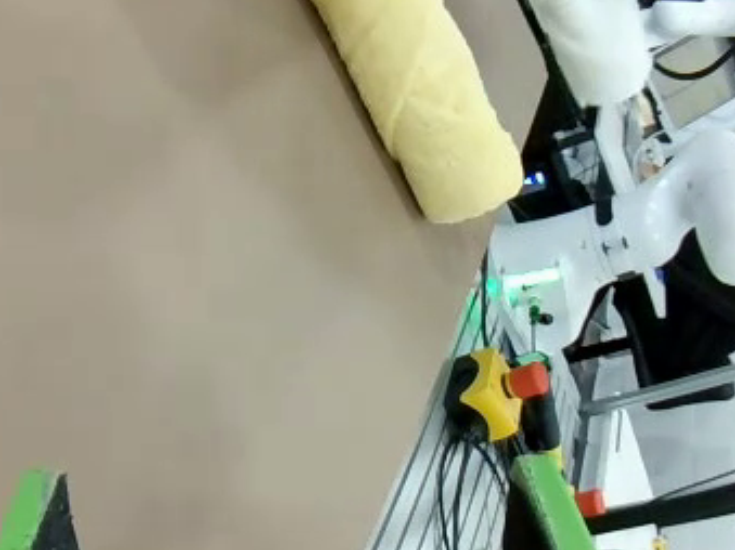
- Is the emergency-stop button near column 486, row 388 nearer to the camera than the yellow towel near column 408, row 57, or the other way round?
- the yellow towel
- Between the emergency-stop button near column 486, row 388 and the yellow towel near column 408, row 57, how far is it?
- roughly 44.4 centimetres
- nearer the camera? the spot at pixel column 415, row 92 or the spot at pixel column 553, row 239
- the spot at pixel column 415, row 92
